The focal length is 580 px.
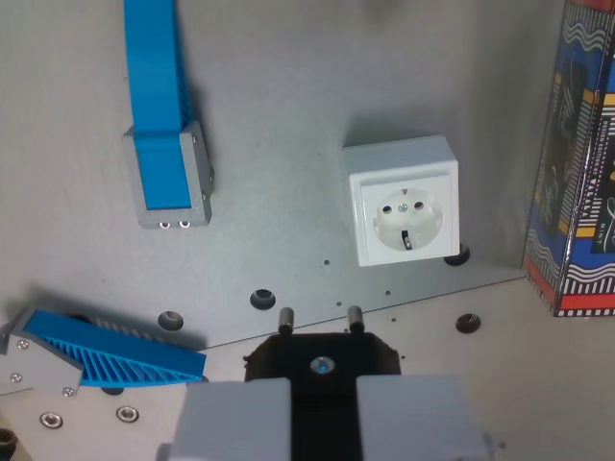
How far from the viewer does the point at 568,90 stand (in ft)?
1.071

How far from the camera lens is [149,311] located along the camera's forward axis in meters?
0.421

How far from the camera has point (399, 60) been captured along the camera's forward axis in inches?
13.44

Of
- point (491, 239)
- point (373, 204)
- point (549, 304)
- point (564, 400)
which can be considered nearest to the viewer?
point (373, 204)

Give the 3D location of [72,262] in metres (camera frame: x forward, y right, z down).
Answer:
(0.401, -0.163, 0.019)

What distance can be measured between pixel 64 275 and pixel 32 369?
0.066 metres

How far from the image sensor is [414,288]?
1.363 feet

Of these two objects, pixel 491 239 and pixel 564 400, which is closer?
pixel 491 239

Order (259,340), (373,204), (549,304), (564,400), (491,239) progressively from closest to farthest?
(373,204)
(549,304)
(491,239)
(259,340)
(564,400)

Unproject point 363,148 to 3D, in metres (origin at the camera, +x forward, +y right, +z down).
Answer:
(0.359, 0.033, -0.054)

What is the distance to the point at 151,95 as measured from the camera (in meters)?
0.322

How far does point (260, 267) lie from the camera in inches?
15.97

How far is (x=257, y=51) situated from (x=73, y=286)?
0.209m

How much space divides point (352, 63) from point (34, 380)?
0.296 metres

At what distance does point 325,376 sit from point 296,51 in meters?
0.264

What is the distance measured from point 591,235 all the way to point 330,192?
0.512ft

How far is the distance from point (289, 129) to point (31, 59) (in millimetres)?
154

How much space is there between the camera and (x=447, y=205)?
330mm

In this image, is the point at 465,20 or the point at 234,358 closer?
the point at 465,20

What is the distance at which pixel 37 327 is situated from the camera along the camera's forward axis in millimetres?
394

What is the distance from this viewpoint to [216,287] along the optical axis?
413 millimetres

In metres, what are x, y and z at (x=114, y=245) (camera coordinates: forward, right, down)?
(0.396, -0.133, 0.007)

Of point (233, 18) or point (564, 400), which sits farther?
point (564, 400)
